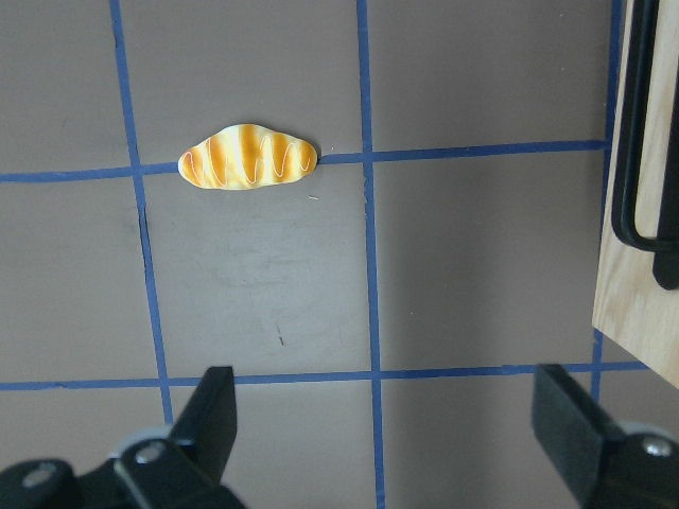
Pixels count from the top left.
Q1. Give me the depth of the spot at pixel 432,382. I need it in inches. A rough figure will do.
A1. 22 inches.

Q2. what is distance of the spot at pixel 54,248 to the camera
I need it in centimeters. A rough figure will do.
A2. 54 centimeters.

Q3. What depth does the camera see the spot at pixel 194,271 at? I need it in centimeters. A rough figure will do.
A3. 54 centimeters.

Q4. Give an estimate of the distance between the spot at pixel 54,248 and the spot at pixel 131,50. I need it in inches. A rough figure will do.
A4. 9 inches.

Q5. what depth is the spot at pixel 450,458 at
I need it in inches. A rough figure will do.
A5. 23 inches.

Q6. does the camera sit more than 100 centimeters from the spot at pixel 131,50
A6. No.

